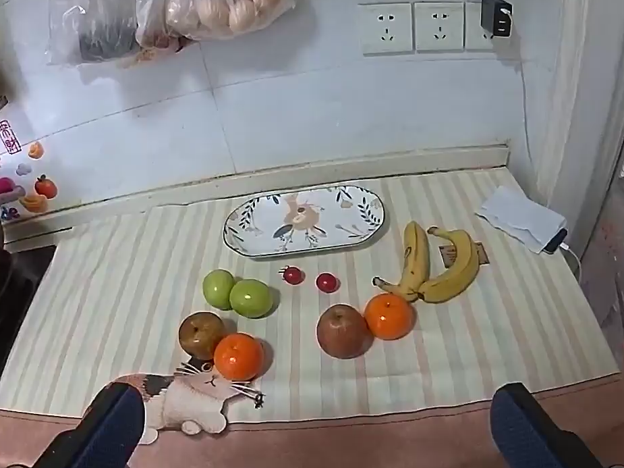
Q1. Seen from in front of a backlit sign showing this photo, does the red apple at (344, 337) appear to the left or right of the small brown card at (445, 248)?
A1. left

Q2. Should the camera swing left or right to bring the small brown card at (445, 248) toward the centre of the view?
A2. right

